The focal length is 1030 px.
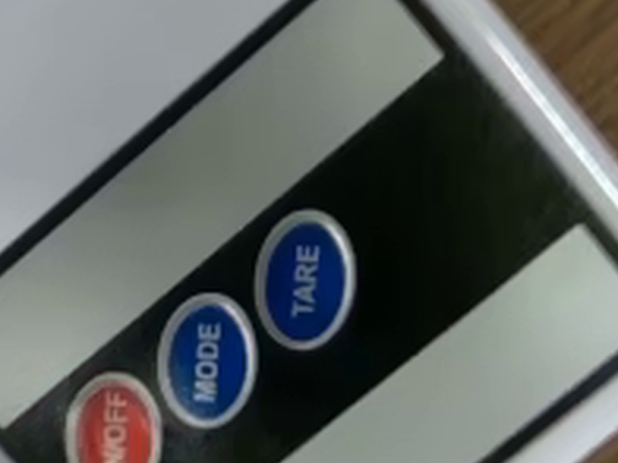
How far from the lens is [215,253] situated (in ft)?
0.37

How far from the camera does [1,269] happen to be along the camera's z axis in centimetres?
11.2

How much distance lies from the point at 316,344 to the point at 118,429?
2.5 cm

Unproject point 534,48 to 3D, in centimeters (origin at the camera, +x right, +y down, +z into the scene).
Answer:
(2.8, -2.3, 13.0)

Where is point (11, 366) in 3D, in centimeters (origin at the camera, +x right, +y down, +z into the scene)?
(-3.4, 1.5, 11.4)

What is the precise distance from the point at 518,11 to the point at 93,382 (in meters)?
0.07

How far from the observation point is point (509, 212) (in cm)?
11.5

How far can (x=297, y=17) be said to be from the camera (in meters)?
0.11

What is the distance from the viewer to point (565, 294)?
117mm

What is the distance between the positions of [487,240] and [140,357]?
0.134ft

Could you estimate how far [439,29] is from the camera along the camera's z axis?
111 mm

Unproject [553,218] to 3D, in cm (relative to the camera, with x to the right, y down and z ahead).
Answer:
(2.7, -0.1, 11.6)

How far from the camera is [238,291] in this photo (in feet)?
0.38

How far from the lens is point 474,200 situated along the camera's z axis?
4.51 inches

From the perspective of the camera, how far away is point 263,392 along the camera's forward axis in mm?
117

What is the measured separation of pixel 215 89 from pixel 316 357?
0.105ft
